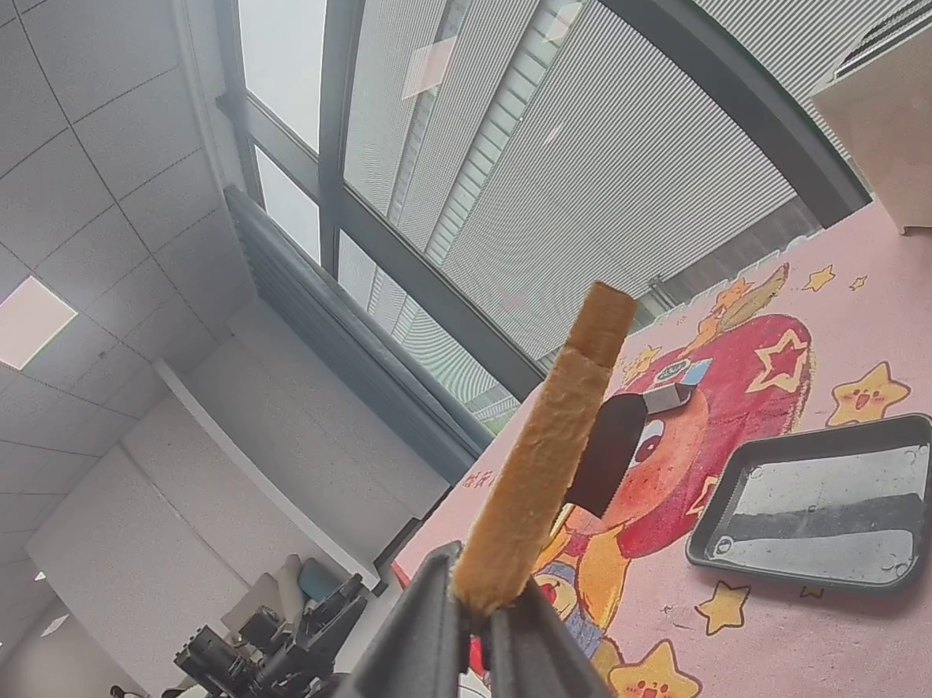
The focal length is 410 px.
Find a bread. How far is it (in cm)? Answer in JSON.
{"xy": [513, 526], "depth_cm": 6.5}
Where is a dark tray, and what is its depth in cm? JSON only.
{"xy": [839, 505], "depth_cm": 18.0}
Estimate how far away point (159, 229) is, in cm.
213.6
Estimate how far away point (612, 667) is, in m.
0.222
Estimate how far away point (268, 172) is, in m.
2.283
